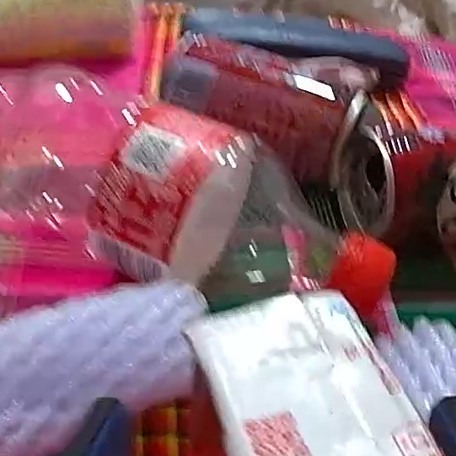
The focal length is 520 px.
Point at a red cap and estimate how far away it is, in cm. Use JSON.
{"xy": [362, 272], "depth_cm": 15.4}
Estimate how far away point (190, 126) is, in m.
0.155
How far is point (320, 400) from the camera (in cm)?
8.6
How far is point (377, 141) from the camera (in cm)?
19.0
